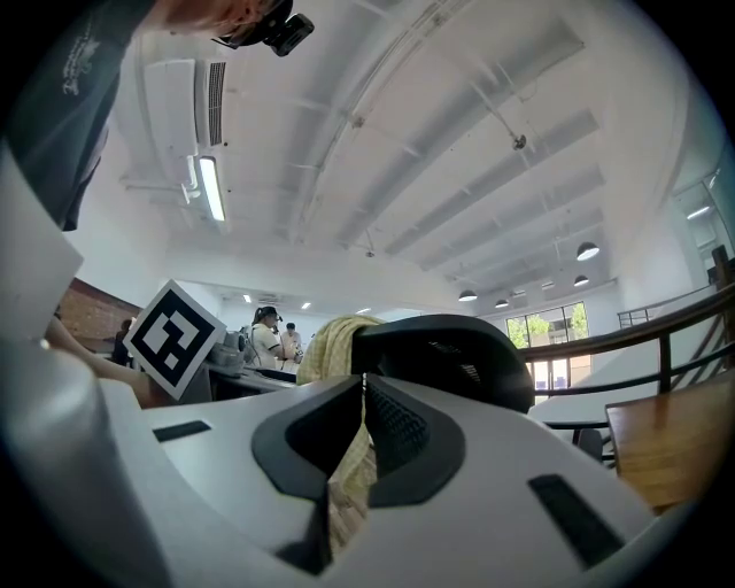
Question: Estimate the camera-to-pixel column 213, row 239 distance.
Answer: 3.11 metres

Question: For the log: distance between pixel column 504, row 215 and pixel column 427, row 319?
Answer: 4.45 metres

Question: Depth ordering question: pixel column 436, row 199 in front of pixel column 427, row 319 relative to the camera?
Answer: nope

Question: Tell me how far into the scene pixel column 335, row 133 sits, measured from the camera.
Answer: 1.71 metres

